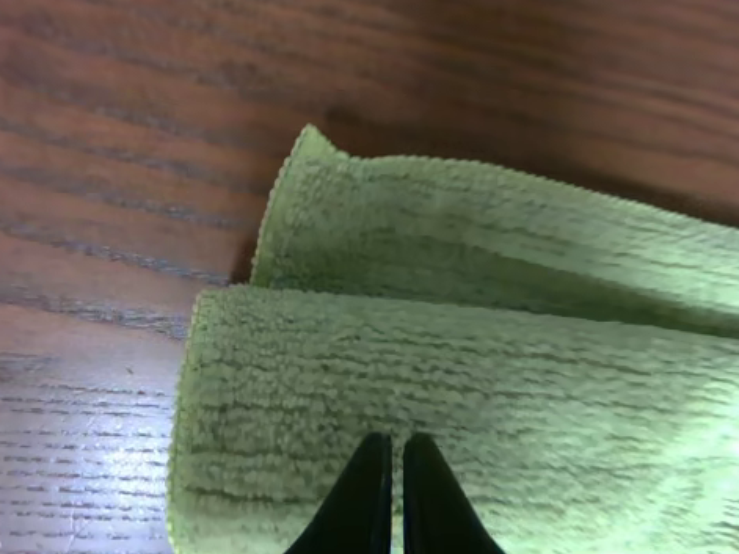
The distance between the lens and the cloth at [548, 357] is 11.9 cm.
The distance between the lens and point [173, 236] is 12.8 cm.
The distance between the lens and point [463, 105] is 13.4 cm.
